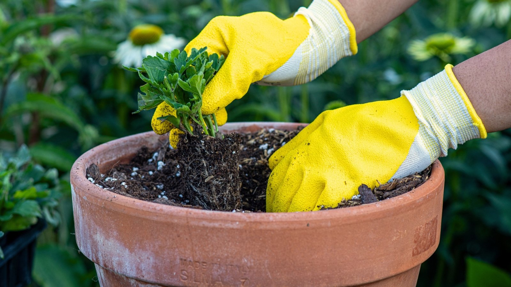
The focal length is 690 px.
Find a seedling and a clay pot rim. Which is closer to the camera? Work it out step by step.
Seedling: at (179, 87), depth ≈ 68.8 cm
Clay pot rim: at (246, 216), depth ≈ 60.5 cm
Comparison: 60.5 < 68.8
Answer: clay pot rim
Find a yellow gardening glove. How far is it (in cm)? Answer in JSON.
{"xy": [370, 144], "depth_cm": 73.1}
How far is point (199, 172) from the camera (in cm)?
71.7
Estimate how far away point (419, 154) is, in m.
0.73
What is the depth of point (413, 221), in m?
0.65
